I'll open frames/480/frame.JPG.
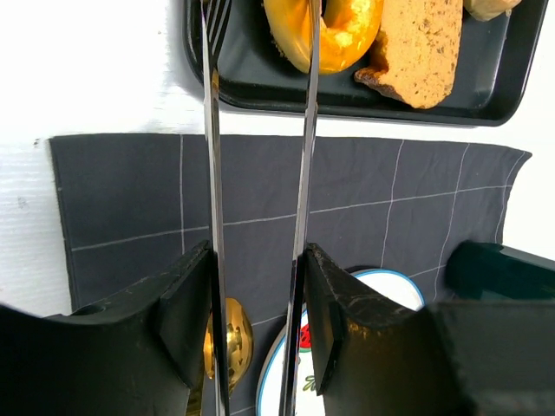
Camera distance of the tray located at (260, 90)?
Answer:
222 mm.
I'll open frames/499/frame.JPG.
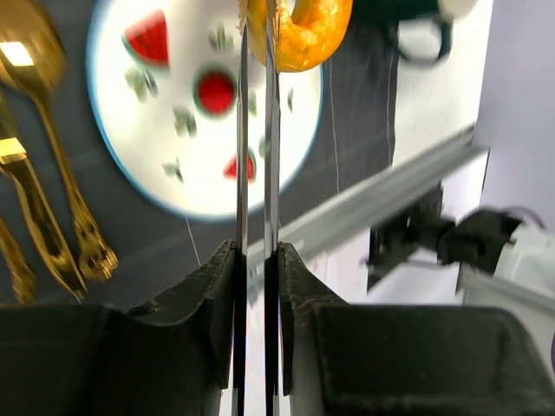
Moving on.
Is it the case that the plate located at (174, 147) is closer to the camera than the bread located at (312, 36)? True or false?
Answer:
False.
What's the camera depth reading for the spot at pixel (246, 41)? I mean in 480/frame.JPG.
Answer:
212 mm.
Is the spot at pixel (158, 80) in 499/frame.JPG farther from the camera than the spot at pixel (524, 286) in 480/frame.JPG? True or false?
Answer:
False.
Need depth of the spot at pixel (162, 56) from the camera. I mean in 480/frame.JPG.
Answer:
192 mm.
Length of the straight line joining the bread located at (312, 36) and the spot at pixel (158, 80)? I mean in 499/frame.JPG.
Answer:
113 mm.
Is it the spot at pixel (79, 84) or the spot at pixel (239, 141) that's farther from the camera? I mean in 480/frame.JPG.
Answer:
The spot at pixel (239, 141).
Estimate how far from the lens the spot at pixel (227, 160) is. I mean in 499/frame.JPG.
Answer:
297 mm.
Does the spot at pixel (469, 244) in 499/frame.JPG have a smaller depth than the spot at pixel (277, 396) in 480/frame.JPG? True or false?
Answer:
False.
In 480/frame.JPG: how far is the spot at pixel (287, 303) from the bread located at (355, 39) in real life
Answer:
203 mm.
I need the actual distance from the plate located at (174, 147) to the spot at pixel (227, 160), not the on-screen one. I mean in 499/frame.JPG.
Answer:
50 mm.
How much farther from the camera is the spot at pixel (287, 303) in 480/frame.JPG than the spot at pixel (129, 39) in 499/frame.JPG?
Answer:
66 mm.
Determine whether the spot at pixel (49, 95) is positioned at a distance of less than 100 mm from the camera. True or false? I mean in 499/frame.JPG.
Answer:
False.
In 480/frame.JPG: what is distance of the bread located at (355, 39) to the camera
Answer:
212 mm.
